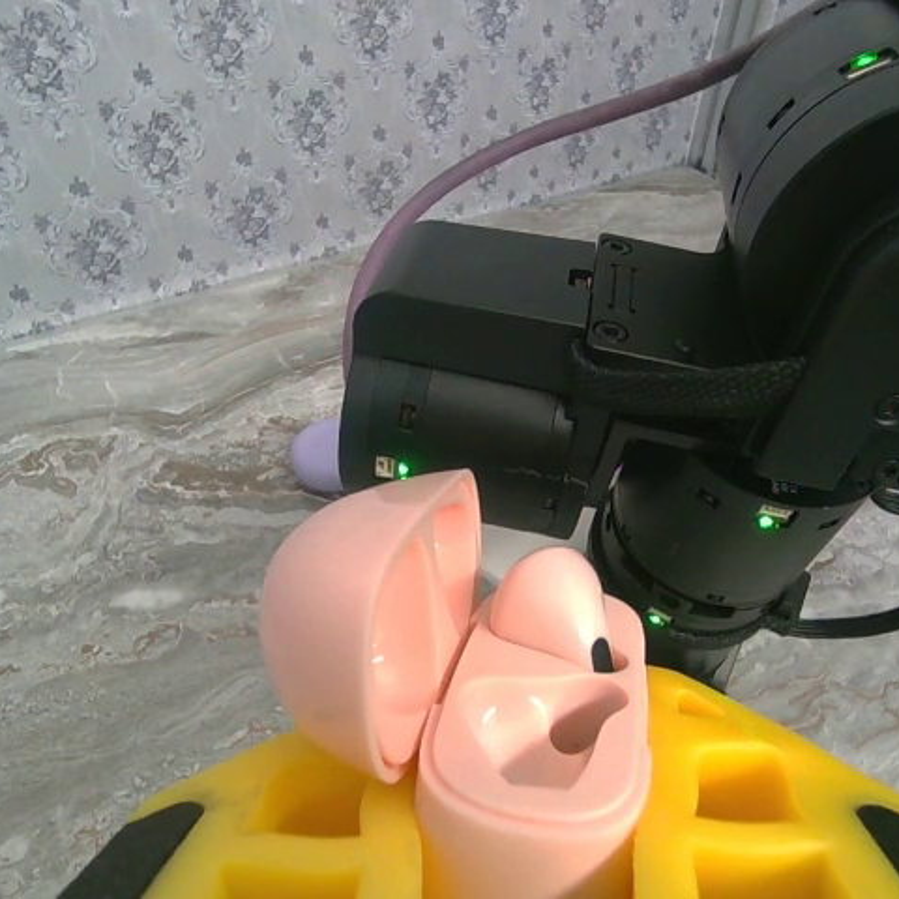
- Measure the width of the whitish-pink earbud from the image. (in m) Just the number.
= 0.012
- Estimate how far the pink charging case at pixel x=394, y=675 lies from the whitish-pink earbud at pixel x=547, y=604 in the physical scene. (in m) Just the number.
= 0.020
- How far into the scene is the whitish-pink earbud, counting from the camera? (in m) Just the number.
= 0.080
